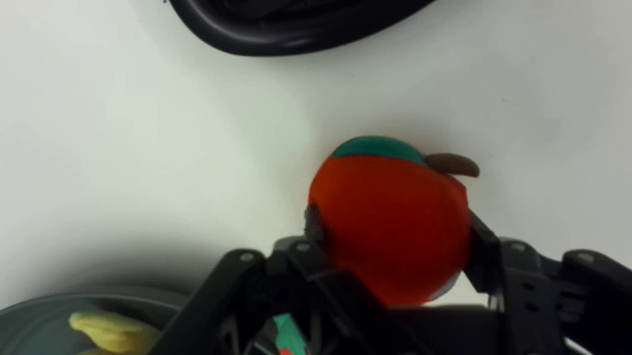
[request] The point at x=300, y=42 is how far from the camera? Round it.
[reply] 6 inches.
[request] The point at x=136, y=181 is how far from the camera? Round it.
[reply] 8 inches.
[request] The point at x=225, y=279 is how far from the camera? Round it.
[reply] 4 inches.
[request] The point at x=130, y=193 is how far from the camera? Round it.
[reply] 8 inches.
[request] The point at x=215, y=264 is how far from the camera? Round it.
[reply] 9 inches.
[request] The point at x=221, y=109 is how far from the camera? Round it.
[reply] 8 inches.
